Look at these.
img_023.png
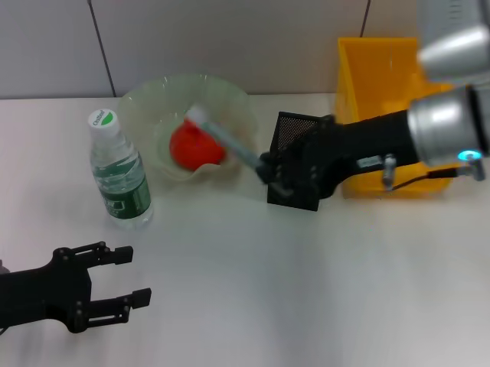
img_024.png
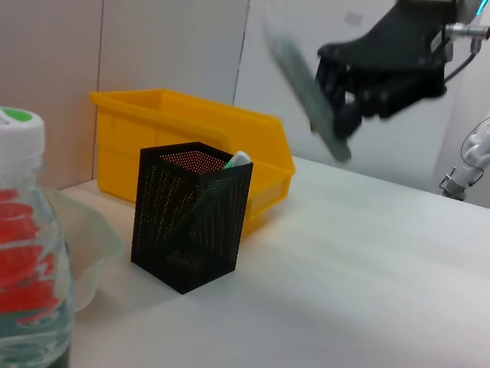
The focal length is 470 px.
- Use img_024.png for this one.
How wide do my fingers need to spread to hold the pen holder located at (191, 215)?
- Roughly 9.6 centimetres
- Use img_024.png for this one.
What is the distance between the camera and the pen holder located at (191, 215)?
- Roughly 37.3 centimetres
